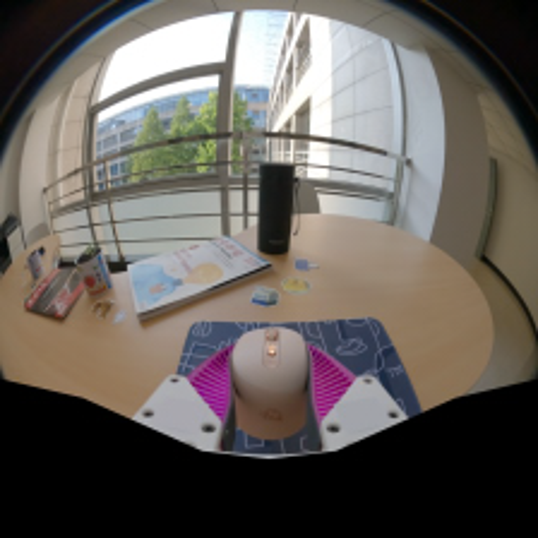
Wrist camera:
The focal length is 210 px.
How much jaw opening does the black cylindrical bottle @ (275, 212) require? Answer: 0.076m
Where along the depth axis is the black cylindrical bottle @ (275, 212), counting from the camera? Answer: 0.463m
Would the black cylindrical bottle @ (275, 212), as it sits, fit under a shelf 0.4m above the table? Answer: yes
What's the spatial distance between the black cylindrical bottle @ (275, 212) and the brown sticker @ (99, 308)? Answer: 0.438m
